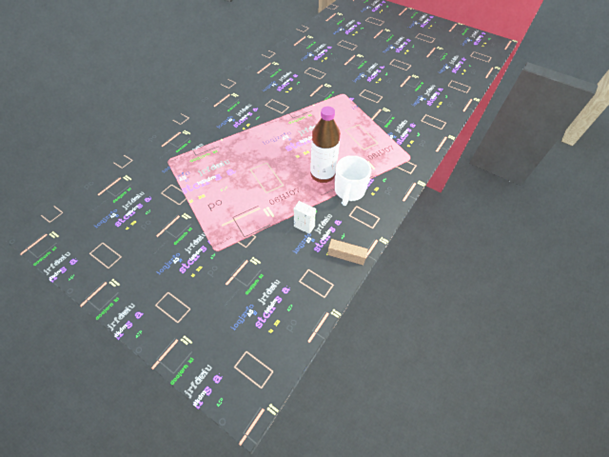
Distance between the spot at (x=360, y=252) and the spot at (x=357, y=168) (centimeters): 23.4
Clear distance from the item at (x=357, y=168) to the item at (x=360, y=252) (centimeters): 9.5
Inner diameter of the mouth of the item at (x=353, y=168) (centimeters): 7.5
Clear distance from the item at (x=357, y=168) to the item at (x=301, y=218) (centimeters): 7.5
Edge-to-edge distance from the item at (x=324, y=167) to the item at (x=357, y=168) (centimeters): 1.1
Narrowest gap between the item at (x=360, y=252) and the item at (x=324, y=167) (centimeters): 18.4
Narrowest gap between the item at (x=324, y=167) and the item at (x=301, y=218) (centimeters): 12.3
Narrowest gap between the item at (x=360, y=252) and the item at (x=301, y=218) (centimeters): 5.7
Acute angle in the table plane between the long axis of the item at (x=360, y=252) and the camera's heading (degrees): 73
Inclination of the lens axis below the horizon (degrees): 57
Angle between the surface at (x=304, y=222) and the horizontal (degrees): 90
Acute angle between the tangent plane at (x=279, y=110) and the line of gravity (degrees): 89
